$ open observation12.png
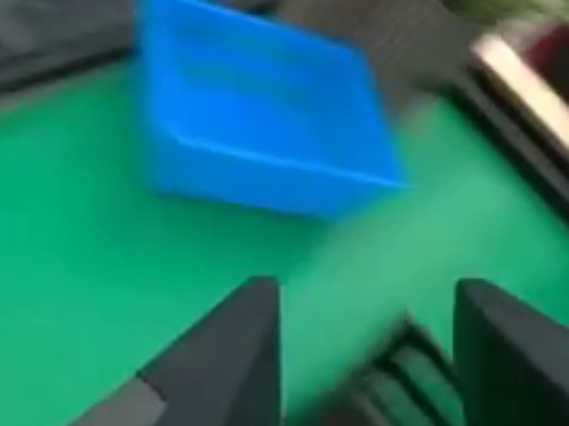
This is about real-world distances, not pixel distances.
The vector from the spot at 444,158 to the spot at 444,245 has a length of 9.2 cm.
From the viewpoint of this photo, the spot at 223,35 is 47.3 cm away.
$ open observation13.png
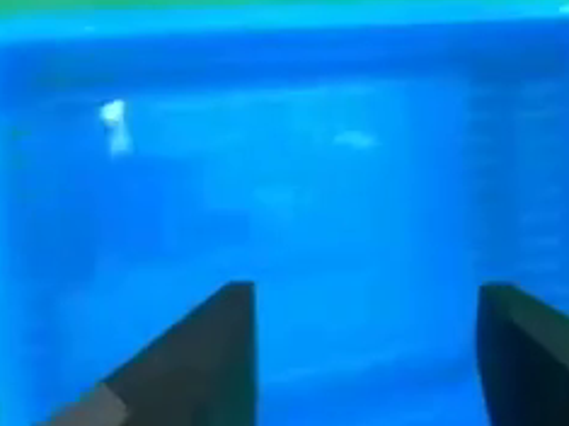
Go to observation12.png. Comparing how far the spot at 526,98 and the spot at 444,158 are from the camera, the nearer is the spot at 444,158.
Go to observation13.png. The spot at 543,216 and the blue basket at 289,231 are 7.5 cm apart.
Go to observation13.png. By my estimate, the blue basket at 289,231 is 24.1 cm from the camera.
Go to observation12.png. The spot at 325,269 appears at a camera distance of 46.4 cm.
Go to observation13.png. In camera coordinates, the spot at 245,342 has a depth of 8.9 cm.
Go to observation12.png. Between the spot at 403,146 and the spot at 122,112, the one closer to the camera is the spot at 122,112.
